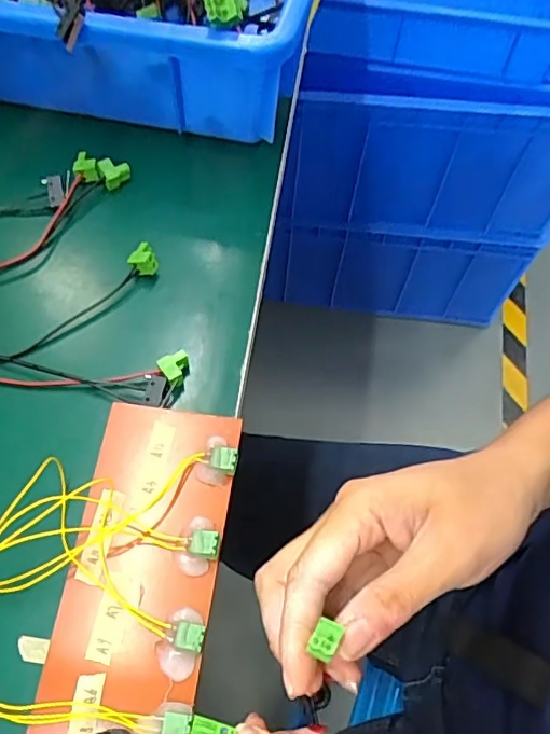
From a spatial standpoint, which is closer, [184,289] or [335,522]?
[335,522]

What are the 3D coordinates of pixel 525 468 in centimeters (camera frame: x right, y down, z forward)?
(11.2, 4.9, 29.2)

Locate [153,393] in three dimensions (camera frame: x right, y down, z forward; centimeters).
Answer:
(-6.9, 1.7, 34.0)

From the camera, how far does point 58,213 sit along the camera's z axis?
41.3 centimetres

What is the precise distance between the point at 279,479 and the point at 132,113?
349mm

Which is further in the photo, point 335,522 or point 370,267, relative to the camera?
point 370,267

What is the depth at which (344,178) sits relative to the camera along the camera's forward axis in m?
1.050

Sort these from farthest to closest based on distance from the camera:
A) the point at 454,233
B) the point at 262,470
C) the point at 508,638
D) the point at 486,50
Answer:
the point at 454,233 > the point at 486,50 > the point at 262,470 > the point at 508,638

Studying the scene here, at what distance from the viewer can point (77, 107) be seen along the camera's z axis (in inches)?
17.70

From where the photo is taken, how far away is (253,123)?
1.412ft

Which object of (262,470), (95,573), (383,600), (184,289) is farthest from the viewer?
(262,470)

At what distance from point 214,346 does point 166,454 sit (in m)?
0.080

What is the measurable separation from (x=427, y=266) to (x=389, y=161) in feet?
0.776

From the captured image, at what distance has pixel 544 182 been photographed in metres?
1.056

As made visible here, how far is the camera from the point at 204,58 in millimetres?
389

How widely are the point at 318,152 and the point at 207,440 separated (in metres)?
0.788

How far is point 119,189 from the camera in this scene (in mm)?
427

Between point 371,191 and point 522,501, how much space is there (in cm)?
84.9

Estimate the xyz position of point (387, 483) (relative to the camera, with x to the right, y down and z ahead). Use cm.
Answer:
(4.8, 5.4, 27.3)

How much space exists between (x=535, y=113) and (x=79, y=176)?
0.724m

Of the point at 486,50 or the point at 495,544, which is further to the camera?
the point at 486,50

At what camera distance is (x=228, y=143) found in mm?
451

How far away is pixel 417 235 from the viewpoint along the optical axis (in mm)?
1127
